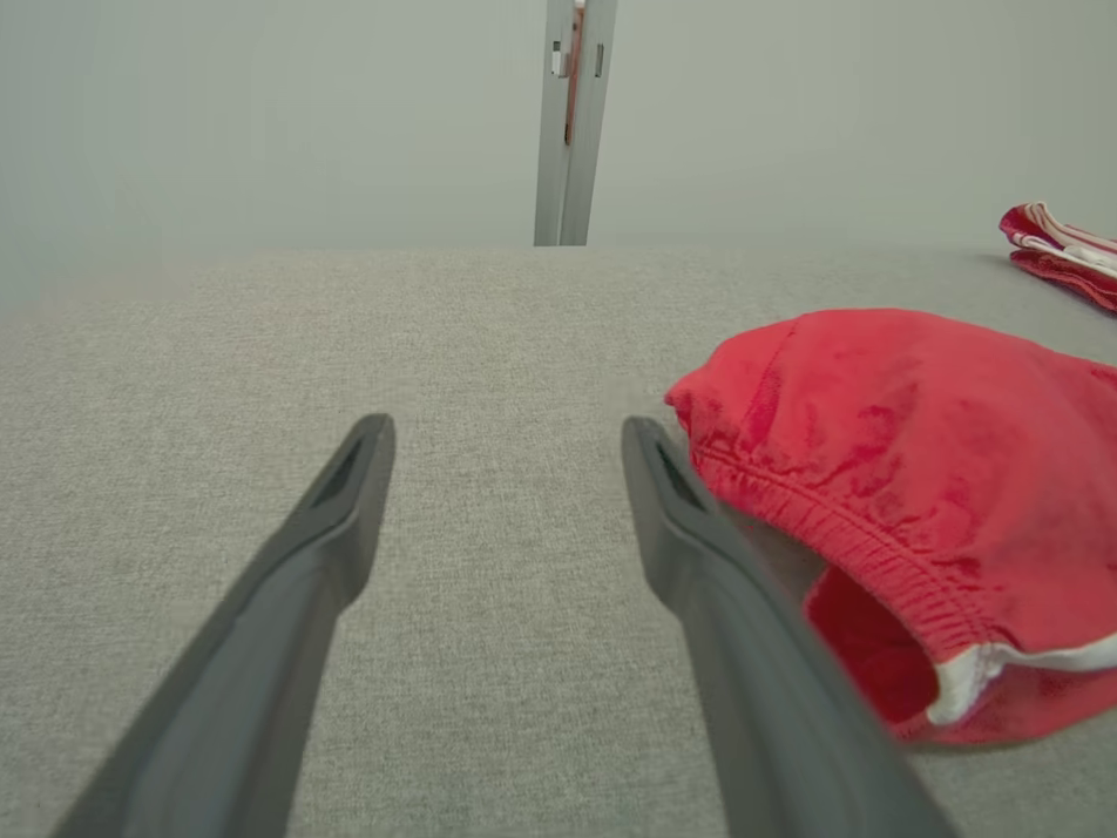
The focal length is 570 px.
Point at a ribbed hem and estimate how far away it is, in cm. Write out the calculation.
Location: (862, 553)
Edge pixels: (721, 452), (970, 645)
Span in the image = sqrt((970 - 721)^2 + (645 - 452)^2) = 315 px
Physical span: about 9.2 cm
Distance from the camera = focal length * physical span / span in the image = 570 * 9.2 / 315 = 16.6 cm
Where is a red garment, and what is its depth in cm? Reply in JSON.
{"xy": [1003, 479], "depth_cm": 16.0}
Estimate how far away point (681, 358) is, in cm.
31.7
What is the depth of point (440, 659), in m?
0.185
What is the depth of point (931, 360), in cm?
19.9
